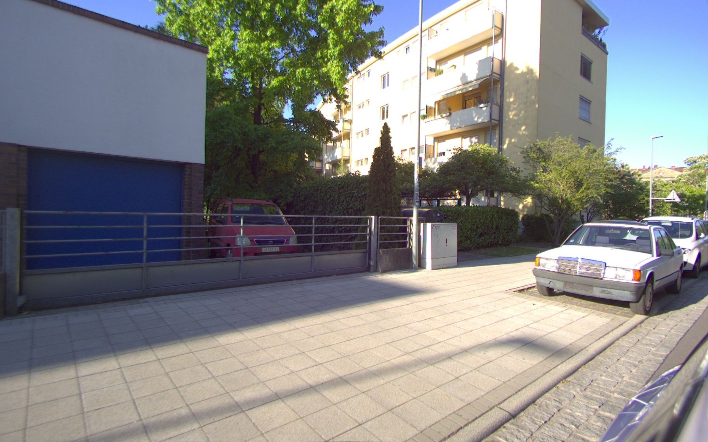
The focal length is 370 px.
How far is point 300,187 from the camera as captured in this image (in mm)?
12796

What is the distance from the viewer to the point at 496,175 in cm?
1353

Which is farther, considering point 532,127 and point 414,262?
point 532,127

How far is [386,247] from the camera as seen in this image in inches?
331

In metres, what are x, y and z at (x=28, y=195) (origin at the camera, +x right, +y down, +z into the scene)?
(-5.98, -0.38, 6.83)

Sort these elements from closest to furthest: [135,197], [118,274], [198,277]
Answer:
[118,274] → [198,277] → [135,197]

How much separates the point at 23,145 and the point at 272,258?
4.86 meters

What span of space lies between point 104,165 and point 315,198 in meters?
5.88

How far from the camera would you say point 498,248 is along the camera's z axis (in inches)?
522

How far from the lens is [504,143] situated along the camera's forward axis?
22.5 metres

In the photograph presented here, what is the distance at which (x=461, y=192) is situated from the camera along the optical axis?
55.3ft

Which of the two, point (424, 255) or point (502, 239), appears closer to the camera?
point (424, 255)

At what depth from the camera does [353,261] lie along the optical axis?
8.13 meters

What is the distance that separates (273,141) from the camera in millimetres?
12767

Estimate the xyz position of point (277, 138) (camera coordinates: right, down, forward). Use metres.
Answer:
(-2.64, -2.76, 13.38)

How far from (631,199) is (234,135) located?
27.8 meters

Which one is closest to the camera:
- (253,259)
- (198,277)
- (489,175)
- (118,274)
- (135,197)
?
(118,274)

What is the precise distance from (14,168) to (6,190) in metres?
0.41

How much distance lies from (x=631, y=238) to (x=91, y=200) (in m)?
11.5

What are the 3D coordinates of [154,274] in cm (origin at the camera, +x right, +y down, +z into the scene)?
(-296, 85, 556)

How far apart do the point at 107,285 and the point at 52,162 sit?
11.6 feet

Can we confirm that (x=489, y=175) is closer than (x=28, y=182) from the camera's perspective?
No

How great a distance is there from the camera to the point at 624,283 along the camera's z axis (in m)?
5.54
